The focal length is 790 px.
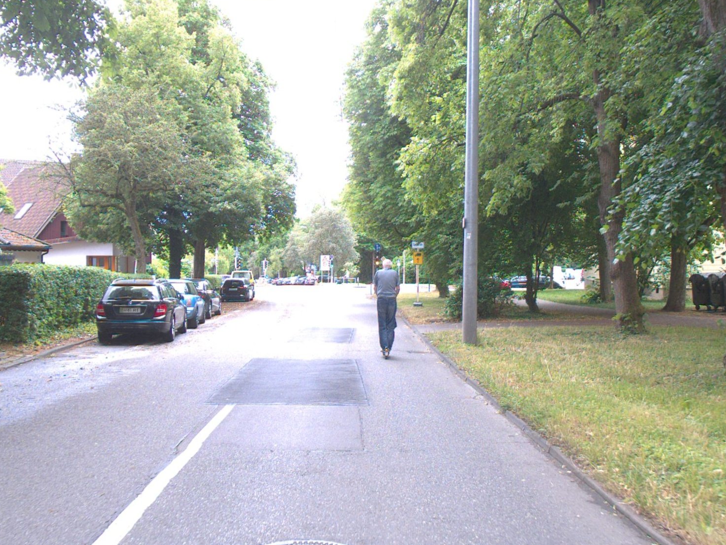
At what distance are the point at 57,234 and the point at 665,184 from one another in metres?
50.1

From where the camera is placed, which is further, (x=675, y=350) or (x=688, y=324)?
(x=688, y=324)

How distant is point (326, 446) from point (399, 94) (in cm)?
1328

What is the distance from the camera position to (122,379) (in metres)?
11.9

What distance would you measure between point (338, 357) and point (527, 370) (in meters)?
4.89

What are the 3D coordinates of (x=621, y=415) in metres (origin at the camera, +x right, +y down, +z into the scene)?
(2.55, 1.34, 7.85)

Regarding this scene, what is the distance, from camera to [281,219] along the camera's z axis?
48237 millimetres

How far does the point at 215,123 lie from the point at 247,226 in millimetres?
5216

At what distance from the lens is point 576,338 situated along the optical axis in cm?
1885

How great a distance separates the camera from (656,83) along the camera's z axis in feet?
37.0

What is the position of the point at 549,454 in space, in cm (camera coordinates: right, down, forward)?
(168, 156, 717)

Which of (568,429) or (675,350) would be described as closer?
(568,429)

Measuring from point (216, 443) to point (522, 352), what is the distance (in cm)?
877

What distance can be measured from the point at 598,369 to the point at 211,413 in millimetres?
6127

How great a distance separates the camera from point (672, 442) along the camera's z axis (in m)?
6.90

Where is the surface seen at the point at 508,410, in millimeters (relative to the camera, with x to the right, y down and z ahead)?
(1698, 1532, 9287)

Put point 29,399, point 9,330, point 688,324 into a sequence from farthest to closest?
1. point 688,324
2. point 9,330
3. point 29,399

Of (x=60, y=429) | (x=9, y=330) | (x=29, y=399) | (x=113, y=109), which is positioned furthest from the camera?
(x=113, y=109)

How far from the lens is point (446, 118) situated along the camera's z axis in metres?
22.3

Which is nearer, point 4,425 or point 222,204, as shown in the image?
point 4,425

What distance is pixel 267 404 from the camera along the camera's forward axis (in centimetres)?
971

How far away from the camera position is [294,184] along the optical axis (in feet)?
155

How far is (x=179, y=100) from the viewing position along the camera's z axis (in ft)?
129
